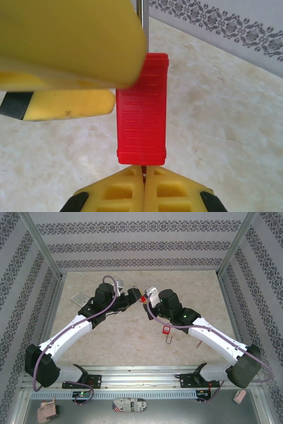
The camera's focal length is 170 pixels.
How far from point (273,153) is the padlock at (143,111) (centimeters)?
39.8
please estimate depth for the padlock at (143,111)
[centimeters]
7.3
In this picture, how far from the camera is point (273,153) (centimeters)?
35.1
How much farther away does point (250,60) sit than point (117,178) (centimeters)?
42.8
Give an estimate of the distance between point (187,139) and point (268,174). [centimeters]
16.1
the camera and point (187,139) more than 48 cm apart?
nope
